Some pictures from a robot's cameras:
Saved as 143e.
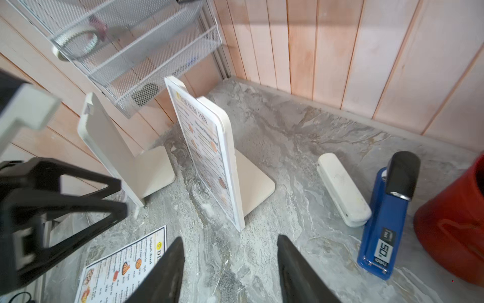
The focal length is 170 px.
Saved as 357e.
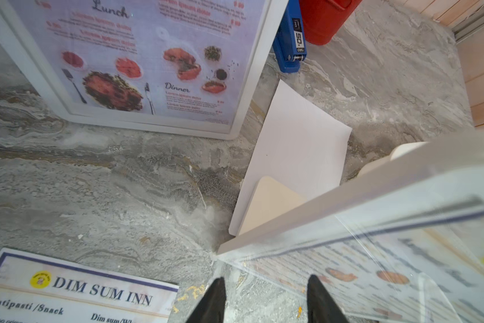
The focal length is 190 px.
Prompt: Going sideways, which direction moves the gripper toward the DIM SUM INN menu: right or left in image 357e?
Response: Left

